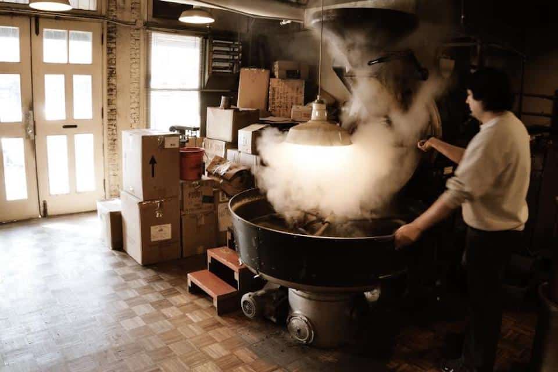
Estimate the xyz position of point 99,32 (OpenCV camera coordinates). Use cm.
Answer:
(-223, -190, 568)

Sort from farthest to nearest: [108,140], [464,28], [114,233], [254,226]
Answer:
[108,140] → [114,233] → [464,28] → [254,226]

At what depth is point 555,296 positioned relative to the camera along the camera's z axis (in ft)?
8.14

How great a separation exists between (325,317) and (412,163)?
1.32m

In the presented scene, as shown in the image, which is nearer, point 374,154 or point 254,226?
point 254,226

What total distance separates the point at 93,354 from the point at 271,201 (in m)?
1.57

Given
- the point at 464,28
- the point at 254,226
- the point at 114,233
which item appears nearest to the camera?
the point at 254,226

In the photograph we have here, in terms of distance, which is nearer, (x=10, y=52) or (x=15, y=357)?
(x=15, y=357)

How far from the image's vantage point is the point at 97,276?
3.97 m

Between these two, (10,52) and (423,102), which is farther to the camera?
(10,52)

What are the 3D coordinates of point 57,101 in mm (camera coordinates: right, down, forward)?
(-2700, -1032, 5590)

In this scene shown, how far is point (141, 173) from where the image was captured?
414 centimetres

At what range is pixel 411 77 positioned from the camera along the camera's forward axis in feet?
11.1

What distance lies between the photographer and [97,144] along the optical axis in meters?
5.94

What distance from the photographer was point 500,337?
3.15 m

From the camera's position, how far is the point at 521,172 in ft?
7.75

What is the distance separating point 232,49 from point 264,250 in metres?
4.82

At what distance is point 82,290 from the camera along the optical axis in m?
3.71

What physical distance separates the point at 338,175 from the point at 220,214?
168 centimetres

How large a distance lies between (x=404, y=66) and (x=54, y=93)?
4265 millimetres

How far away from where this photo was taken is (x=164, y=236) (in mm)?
4316

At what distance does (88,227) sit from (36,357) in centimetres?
269

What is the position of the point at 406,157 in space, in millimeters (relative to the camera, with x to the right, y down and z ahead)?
(941, -209, 3393)
